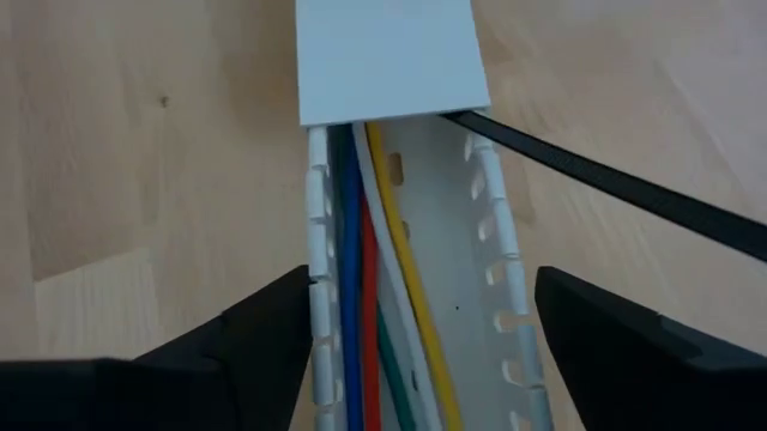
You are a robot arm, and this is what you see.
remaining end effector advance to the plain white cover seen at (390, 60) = 0.021 m
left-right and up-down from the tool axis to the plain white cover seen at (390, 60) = 0.010 m to the left / 0.059 m up
